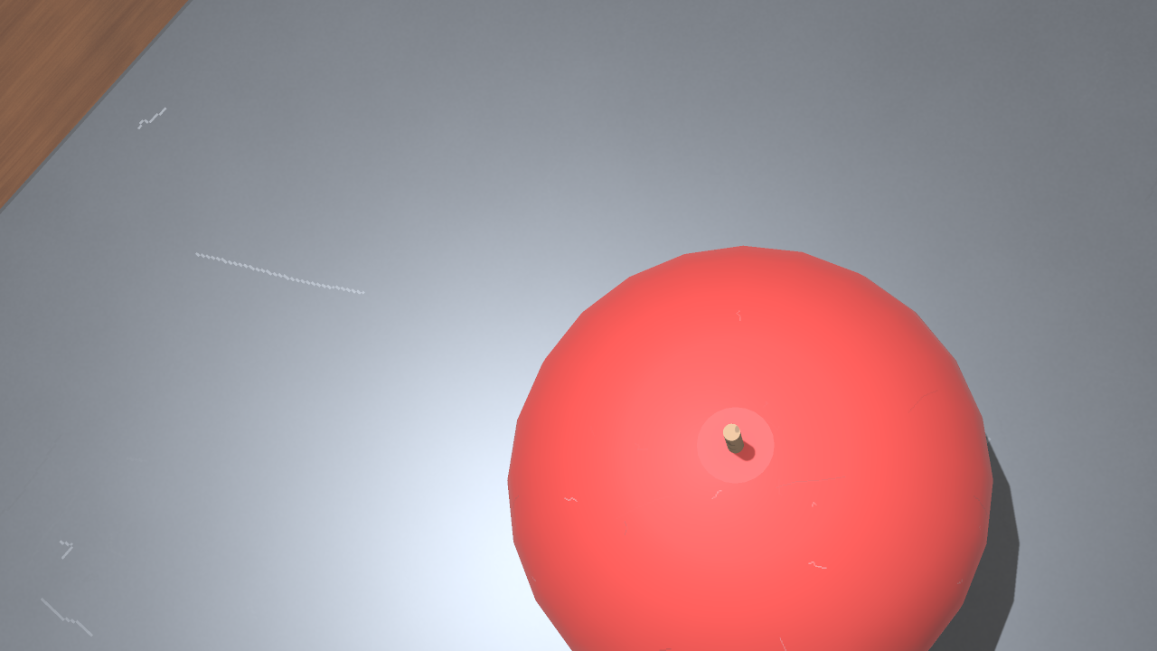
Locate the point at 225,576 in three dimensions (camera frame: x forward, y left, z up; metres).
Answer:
(0.363, 0.068, -0.049)

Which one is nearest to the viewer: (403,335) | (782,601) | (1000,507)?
(782,601)

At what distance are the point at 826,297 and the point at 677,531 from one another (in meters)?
0.045

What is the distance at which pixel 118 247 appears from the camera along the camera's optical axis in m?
0.383

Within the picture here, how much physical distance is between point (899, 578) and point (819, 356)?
0.036 m

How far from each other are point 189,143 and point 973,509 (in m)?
0.182

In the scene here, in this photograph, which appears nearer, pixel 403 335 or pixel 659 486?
pixel 659 486

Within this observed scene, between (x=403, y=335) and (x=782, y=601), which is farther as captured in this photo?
(x=403, y=335)

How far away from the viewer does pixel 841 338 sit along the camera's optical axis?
28.9 cm

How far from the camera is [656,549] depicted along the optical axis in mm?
282

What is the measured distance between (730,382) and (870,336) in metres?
0.024

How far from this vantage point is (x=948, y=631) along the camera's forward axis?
343 millimetres

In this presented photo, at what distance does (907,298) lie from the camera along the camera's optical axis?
1.177ft

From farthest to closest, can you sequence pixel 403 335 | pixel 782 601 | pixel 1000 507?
pixel 403 335
pixel 1000 507
pixel 782 601

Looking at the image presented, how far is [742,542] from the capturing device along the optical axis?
27.9 cm

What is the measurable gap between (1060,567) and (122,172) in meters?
0.203

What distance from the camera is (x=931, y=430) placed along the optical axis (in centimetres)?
28.9

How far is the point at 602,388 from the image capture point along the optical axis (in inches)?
11.48

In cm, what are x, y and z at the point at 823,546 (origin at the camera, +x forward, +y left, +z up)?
(27.9, -3.6, -3.3)

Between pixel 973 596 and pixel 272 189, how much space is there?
0.525 ft

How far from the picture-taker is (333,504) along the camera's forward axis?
0.364 m

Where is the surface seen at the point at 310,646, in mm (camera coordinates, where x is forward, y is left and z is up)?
(358, 51, -61)
